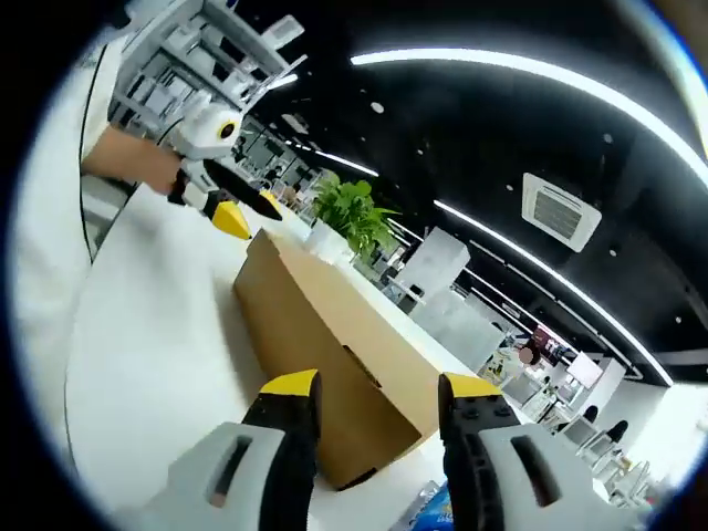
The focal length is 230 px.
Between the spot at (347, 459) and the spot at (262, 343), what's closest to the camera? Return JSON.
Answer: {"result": "spot at (347, 459)"}
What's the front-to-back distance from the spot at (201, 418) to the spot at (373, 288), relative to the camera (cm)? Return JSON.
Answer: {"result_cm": 105}
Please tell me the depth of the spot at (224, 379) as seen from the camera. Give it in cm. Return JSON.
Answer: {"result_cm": 15}
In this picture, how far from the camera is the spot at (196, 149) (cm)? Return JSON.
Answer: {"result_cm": 18}
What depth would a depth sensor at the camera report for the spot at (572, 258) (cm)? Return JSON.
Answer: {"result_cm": 255}
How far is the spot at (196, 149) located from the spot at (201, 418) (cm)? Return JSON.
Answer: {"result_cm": 26}
